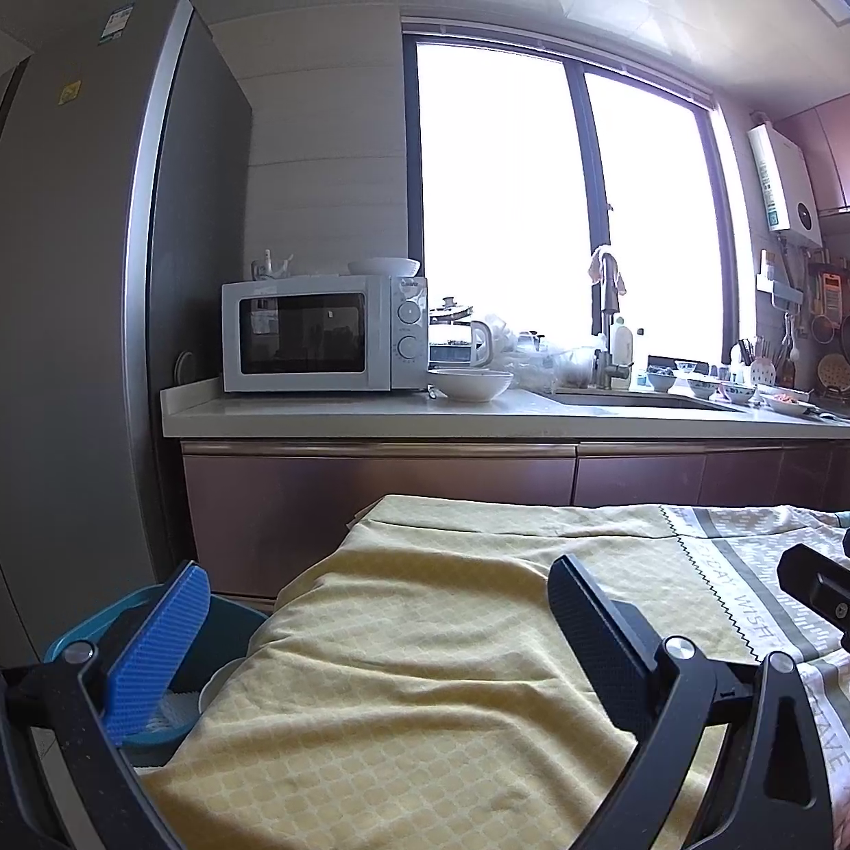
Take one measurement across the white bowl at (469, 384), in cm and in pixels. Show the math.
True size ≈ 16.2 cm
Edge pixels: (432, 385), (511, 385)
Apparent size = 511 − 432 = 79 px
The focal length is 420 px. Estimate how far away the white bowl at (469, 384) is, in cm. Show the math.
Distance = focal length × true size / apparent size = 420 × 16.2 / 79 = 86.1 cm
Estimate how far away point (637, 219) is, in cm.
121.7
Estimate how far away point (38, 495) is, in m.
0.630
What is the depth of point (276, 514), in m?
0.726
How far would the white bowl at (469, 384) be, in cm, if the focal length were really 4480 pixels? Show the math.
Distance = focal length × true size / apparent size = 4480 × 16.2 / 79 = 918.7 cm
